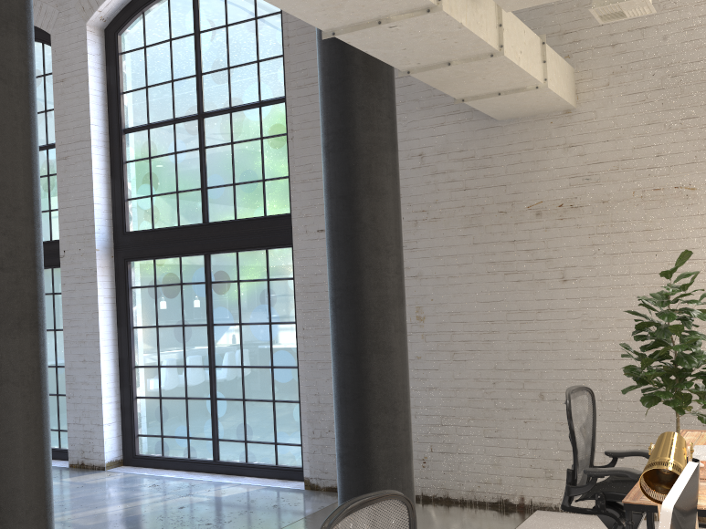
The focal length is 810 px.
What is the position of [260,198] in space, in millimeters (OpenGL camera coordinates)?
(-894, 640, -7833)

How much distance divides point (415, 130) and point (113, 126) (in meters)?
3.70

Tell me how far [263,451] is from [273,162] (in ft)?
9.14

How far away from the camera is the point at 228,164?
316 inches

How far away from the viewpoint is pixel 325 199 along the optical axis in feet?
18.1

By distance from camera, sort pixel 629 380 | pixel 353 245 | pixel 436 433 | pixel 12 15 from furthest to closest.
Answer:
pixel 436 433
pixel 629 380
pixel 353 245
pixel 12 15

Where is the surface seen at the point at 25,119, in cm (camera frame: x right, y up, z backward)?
(-116, 52, -285)

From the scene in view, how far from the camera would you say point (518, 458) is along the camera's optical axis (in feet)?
20.5

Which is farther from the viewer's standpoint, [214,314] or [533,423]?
[214,314]

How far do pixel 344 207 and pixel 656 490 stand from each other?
10.9ft

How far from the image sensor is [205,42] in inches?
322

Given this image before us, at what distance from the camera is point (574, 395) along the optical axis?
4754 mm

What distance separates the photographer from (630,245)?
5.88m

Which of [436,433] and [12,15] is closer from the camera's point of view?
[12,15]

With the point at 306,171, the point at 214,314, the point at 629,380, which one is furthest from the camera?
the point at 214,314

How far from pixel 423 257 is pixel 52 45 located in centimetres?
500

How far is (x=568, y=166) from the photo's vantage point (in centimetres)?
610

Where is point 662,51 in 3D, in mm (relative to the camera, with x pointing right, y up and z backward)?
(2165, 1491, -5803)

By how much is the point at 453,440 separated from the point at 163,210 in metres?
3.94

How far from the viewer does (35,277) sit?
285 centimetres

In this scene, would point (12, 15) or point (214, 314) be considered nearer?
point (12, 15)

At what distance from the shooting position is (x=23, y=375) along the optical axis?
2752 mm

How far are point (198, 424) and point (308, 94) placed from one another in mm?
3490
